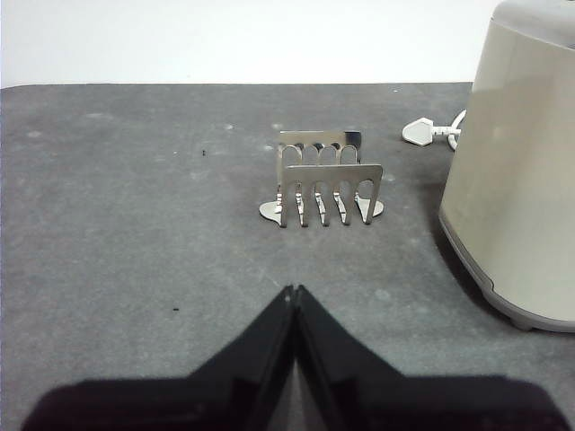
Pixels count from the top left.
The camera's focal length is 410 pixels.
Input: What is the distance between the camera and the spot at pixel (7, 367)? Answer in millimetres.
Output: 231
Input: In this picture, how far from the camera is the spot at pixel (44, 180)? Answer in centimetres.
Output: 40.8
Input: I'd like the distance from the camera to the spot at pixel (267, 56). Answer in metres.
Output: 0.700
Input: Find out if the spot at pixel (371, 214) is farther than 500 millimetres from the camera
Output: Nope
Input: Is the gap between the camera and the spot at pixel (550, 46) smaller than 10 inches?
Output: Yep
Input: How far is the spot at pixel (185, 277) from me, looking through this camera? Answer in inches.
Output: 11.7
